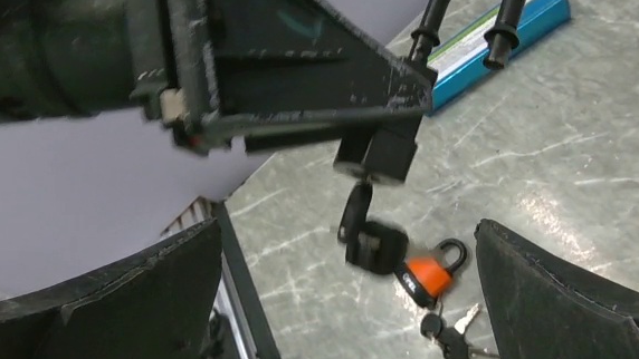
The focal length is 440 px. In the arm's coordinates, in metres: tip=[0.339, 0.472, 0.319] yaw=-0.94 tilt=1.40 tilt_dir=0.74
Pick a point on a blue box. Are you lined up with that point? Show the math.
Blue box: at (457, 59)
Going straight down, the gripper lands at: (541, 336)
Error right in the image ≈ -0.028 m
Error up in the image ≈ 0.284 m
Image right, in the arm's axes = (cos(yaw), sin(yaw)) = (cos(-0.94), sin(-0.94)) = (0.590, -0.808)
Image up, in the arm's axes = (-sin(yaw), cos(yaw)) = (0.808, 0.590)
Move = error right × image right + error up × image up = -0.028 × (0.590, -0.808) + 0.284 × (0.808, 0.590) = (0.213, 0.190) m
New position = tip + move = (0.339, 0.472) + (0.213, 0.190) = (0.552, 0.662) m
Length of the move = √(0.213² + 0.190²) = 0.285 m
Lined up (within 0.02 m)? 0.285 ≥ 0.02, so no
